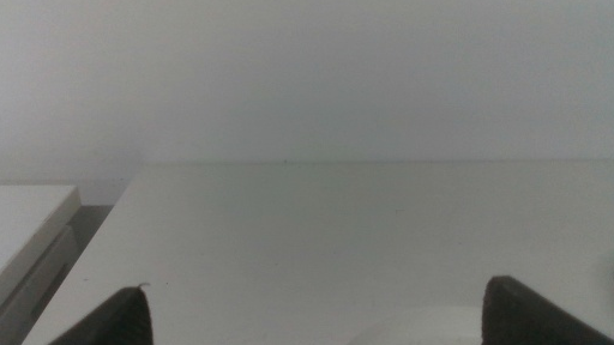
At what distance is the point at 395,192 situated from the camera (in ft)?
1.901

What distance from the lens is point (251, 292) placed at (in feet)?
1.399

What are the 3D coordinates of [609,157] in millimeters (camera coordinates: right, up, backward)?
(354, 17, -644)

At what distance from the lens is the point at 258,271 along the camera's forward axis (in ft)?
1.484

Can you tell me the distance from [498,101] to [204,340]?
0.418m

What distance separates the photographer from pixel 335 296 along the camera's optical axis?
1.384 ft

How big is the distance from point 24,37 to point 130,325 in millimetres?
578

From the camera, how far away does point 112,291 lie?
43.0 cm

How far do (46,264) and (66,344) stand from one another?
1.628 ft

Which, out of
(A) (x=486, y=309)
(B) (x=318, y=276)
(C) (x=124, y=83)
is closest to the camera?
(A) (x=486, y=309)

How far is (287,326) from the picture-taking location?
39.2cm

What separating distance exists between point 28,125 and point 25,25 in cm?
11.6

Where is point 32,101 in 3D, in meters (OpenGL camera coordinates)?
(-0.311, 0.081, -0.618)

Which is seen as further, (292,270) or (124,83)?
(124,83)

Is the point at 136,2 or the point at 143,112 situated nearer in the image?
the point at 136,2

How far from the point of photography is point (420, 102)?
613mm

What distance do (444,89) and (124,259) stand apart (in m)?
0.379

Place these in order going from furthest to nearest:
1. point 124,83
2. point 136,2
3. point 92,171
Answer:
point 92,171 → point 124,83 → point 136,2

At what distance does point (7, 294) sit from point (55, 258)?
87 mm

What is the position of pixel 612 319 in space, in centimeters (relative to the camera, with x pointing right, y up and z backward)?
(21.9, -10.6, -39.3)

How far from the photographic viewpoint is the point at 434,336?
0.376 metres

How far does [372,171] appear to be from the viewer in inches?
24.60
